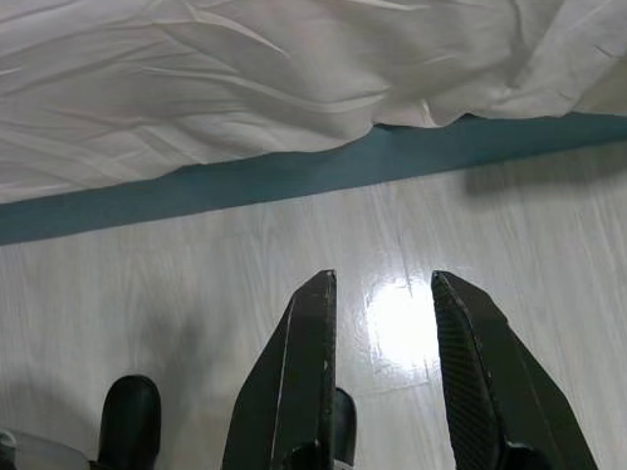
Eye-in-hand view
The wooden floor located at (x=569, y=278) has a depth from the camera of 66.9 cm.
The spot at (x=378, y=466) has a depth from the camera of 63.5 cm.
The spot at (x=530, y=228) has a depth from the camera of 68.4 cm.
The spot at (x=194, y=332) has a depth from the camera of 67.2 cm.
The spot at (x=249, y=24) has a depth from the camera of 31.2 cm.
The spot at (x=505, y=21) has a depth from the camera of 34.3 cm.
